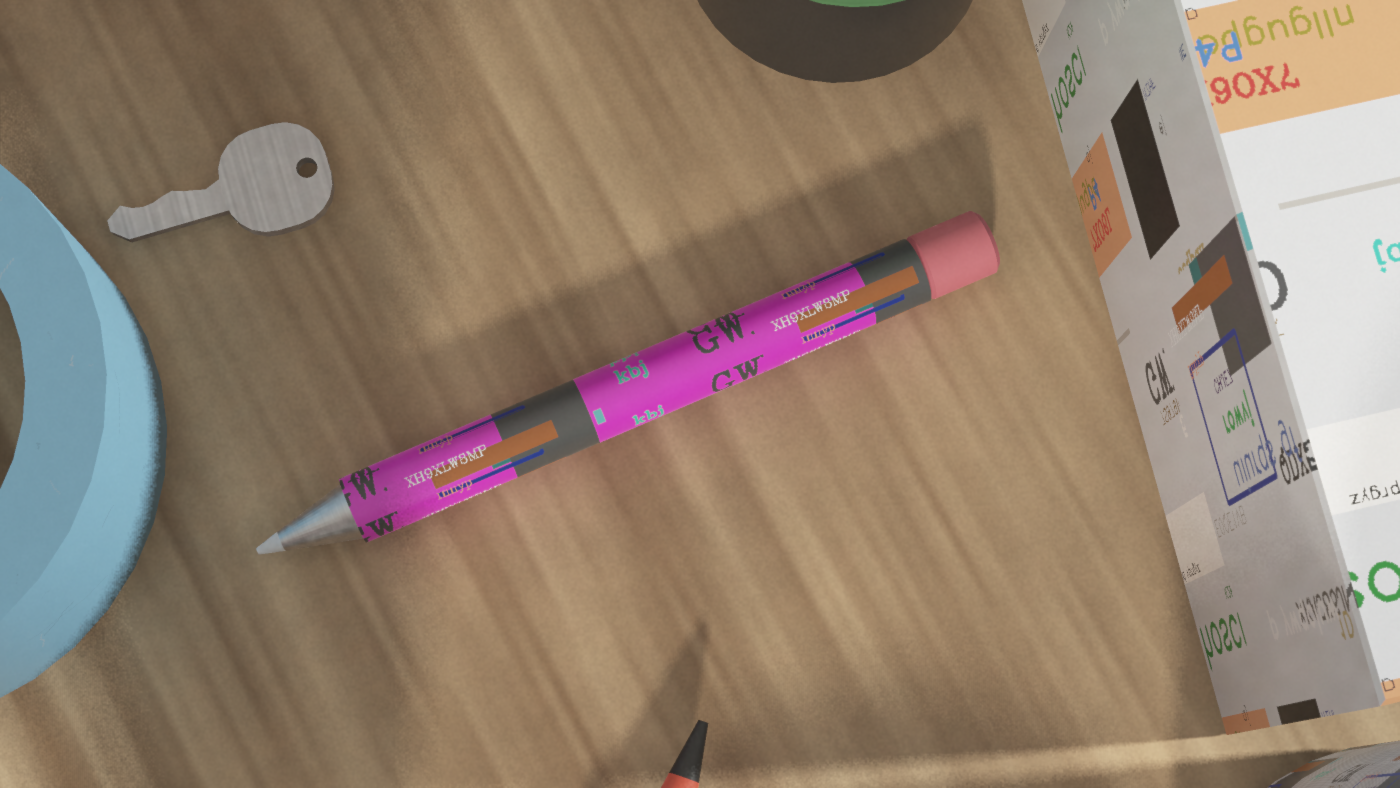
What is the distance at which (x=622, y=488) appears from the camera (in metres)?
0.414

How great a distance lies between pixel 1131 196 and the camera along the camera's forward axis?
390 mm

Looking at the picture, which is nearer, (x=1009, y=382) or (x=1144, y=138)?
(x=1144, y=138)

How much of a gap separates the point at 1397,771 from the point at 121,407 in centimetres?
21.4

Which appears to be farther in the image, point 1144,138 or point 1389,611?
point 1144,138

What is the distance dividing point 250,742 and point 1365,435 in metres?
0.202

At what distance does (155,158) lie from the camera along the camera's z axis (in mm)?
424

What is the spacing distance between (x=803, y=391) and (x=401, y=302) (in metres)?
0.078

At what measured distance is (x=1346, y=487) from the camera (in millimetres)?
328

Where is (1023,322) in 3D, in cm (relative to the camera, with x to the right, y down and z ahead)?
(6.1, -1.4, 42.2)

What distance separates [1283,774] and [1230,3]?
14.7 cm

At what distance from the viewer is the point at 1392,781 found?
1.084ft

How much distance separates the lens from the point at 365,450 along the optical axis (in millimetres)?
414

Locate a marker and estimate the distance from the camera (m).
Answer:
(646, 385), 0.405 m

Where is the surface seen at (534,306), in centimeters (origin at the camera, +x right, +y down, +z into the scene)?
(-3.1, -1.7, 42.0)

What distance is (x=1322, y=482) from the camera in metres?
0.328

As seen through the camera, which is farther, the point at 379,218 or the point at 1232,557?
the point at 379,218

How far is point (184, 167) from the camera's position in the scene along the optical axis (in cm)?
42.4
